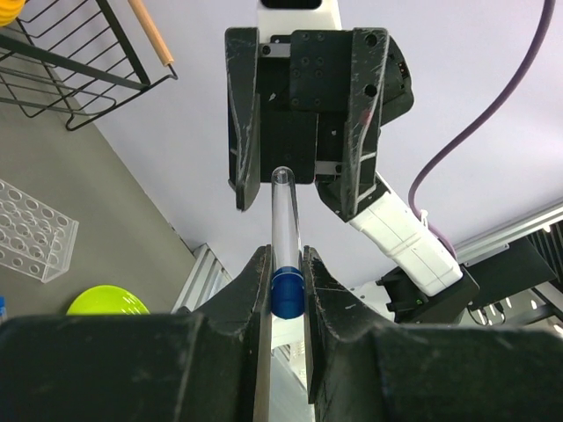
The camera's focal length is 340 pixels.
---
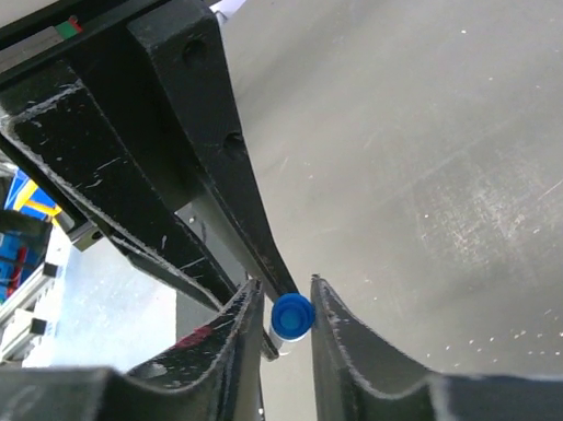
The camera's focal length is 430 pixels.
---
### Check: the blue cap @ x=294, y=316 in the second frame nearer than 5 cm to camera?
No.

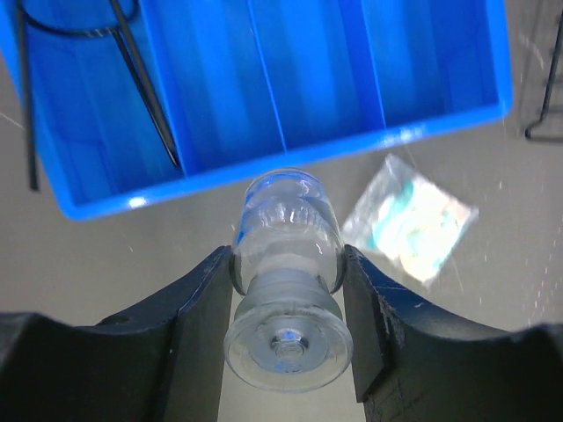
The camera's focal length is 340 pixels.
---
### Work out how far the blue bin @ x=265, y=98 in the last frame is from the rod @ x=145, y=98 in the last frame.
10.7 cm.

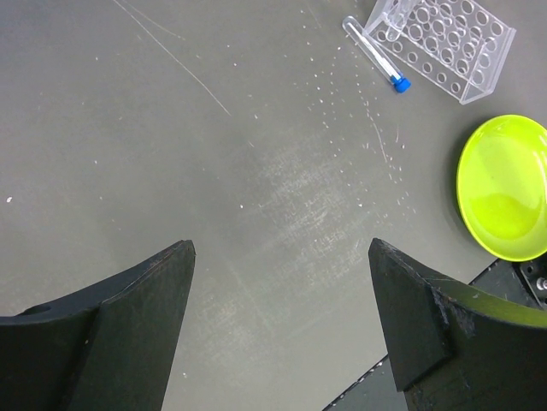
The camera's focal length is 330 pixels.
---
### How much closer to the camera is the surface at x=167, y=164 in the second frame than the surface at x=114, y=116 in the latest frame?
9.8 cm.

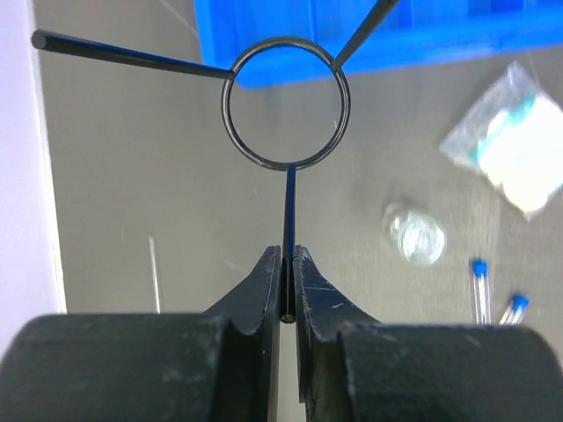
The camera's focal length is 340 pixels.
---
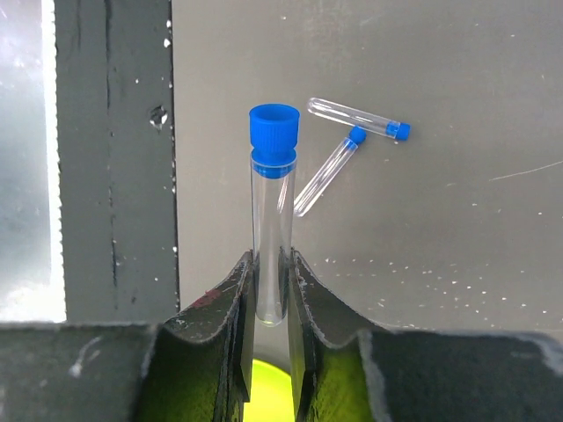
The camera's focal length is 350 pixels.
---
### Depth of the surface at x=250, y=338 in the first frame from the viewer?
6.2 cm.

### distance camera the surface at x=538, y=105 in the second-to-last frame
31.2 cm.

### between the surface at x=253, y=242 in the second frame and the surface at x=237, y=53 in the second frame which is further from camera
The surface at x=237, y=53 in the second frame.

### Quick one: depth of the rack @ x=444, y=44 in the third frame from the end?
31.5 cm.

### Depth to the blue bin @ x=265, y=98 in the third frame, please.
32.0 cm.

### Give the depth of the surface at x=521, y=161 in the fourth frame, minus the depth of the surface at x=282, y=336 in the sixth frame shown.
6.1 cm.

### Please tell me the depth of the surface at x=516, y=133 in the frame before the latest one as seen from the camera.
31.5 cm.

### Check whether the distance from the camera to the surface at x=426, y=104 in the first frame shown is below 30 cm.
No.

